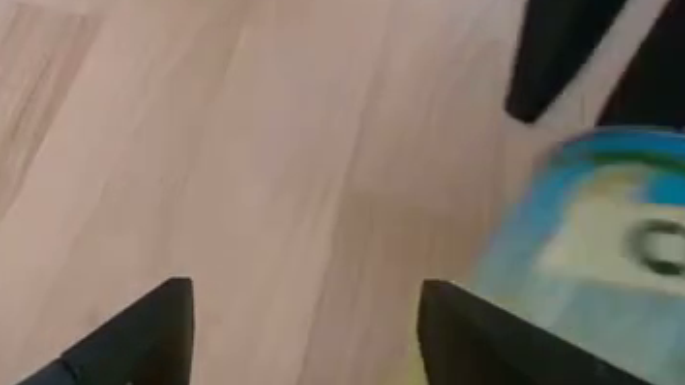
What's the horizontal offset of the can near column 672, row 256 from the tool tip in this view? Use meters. 0.063 m to the right
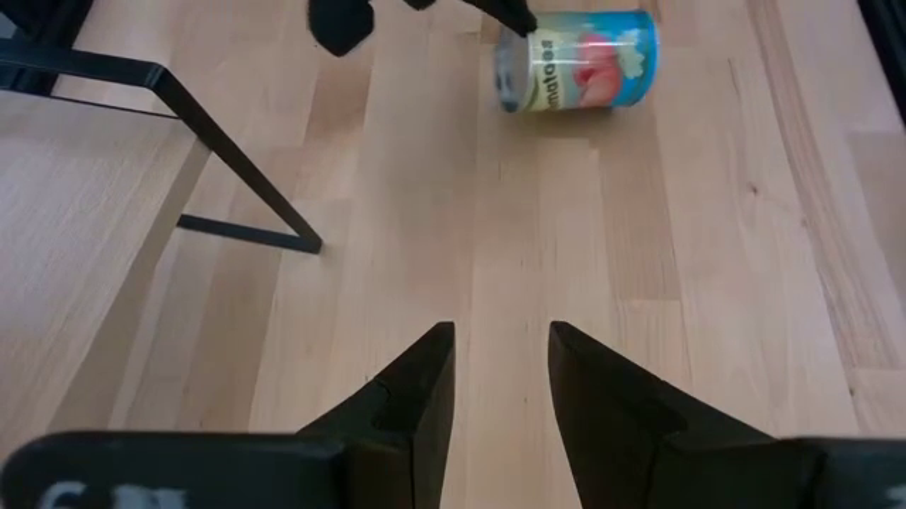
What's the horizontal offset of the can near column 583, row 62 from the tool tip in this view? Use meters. 0.076 m to the right
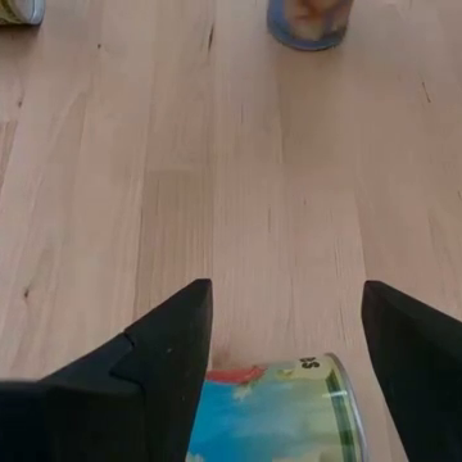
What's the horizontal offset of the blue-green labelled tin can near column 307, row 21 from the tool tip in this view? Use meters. 0.032 m to the right
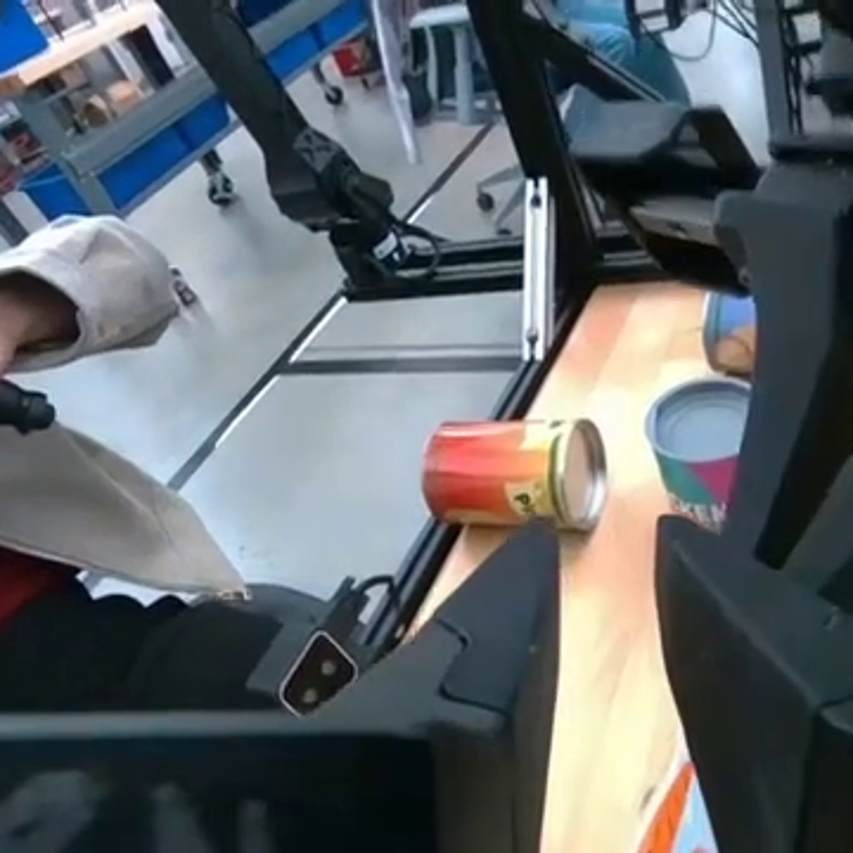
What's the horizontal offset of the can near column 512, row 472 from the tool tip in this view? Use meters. 0.030 m to the left
